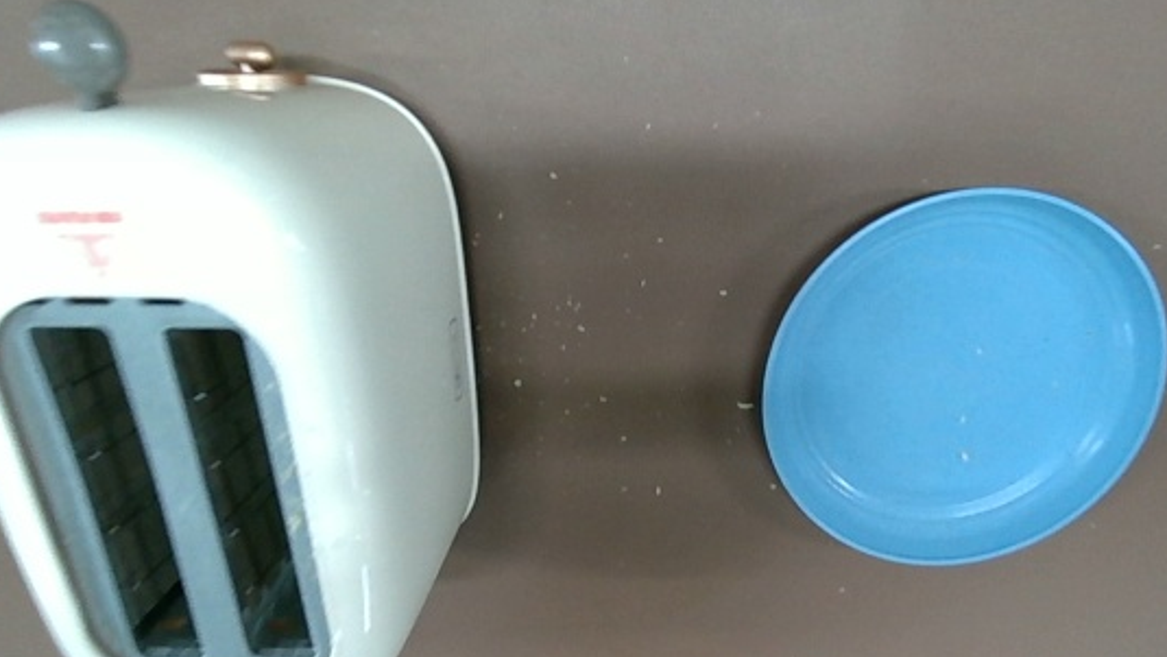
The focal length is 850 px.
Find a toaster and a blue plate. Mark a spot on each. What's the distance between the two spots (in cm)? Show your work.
Toaster: at (223, 417), depth: about 29.1 cm
Blue plate: at (965, 376), depth: about 43.1 cm
Gap across the image: about 30.5 cm
Depth gap = 43.1 - 29.1 = 14.0 cm
Straight-line distance = sqrt(gap across the image^2 + depth gap^2) = sqrt(30.5^2 + 14.0^2) = 33.6 cm
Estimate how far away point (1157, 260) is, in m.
0.41
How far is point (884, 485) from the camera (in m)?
0.46
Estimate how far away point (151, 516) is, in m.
0.32
